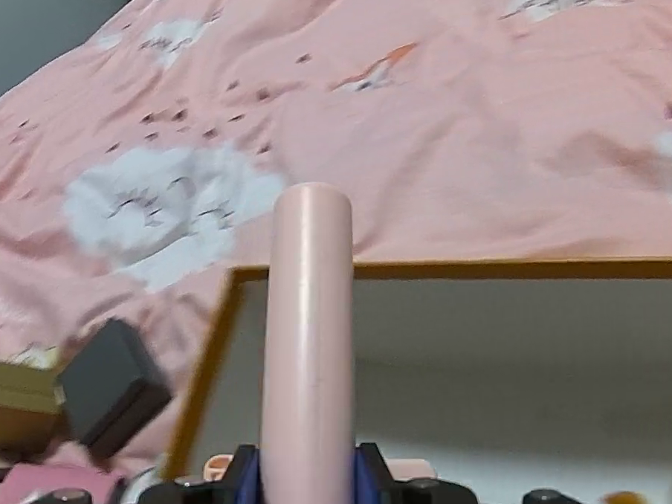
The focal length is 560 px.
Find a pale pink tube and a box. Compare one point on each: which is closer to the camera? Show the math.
Pale pink tube: pixel (311, 376), depth ≈ 14.4 cm
Box: pixel (542, 268), depth ≈ 20.5 cm
Comparison: 14.4 < 20.5
Closer to the camera: pale pink tube
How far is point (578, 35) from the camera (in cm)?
45.0
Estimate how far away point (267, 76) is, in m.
0.613
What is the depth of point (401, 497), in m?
0.108
